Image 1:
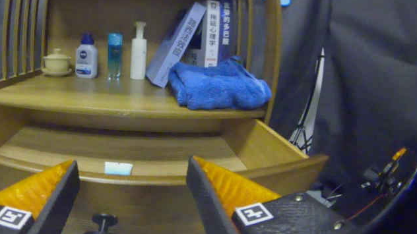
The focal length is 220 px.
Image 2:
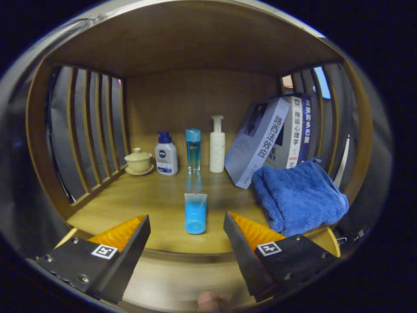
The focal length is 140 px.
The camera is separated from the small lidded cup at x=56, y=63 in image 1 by 44 cm.
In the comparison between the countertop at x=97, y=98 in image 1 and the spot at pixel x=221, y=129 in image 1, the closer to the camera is the countertop at x=97, y=98 in image 1.
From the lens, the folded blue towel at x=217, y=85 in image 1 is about 36 cm away.
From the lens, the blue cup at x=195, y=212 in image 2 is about 19 cm away.
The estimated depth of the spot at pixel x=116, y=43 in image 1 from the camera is 50 cm.
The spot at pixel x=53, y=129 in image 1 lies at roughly 40 cm from the camera.
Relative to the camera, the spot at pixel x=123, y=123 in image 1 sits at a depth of 46 cm.
